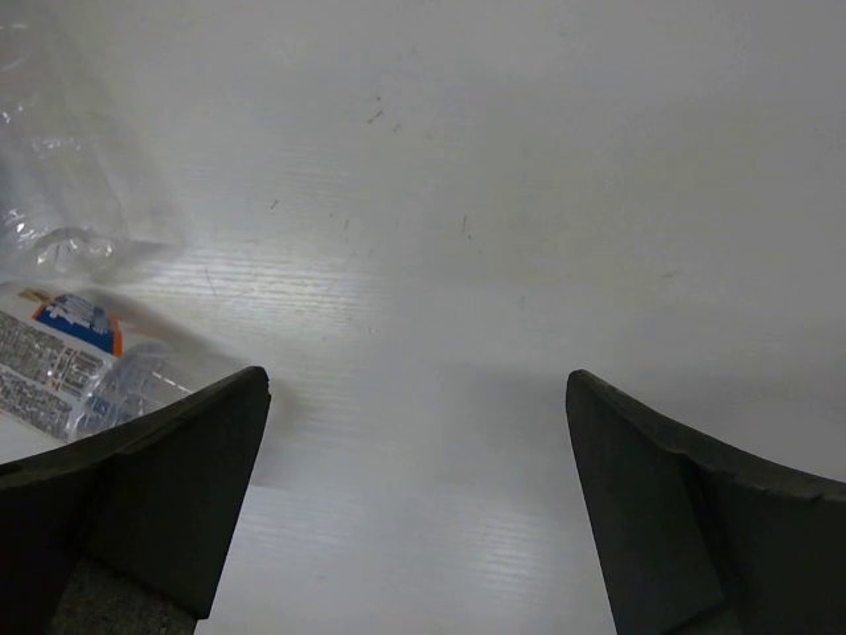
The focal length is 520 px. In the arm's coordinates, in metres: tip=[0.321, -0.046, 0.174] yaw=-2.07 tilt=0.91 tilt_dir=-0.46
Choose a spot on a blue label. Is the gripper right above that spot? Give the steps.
Blue label: at (69, 314)
Where the gripper would land: (440, 357)
Offset right in the picture ≈ -0.191 m
Offset up in the picture ≈ 0.023 m
Picture right, in the arm's axes = (cos(yaw), sin(yaw)) = (cos(-2.07), sin(-2.07)) = (-0.479, -0.878)
Picture up, in the arm's axes = (-sin(yaw), cos(yaw)) = (0.878, -0.479)
Move = offset right × picture right + offset up × picture up = -0.191 × (-0.479, -0.878) + 0.023 × (0.878, -0.479) = (0.112, 0.157) m
New position = tip + move = (0.321, -0.046) + (0.112, 0.157) = (0.433, 0.111) m
Length of the move = √(0.112² + 0.157²) = 0.193 m
Lined up (within 0.02 m)? 0.193 ≥ 0.02, so no
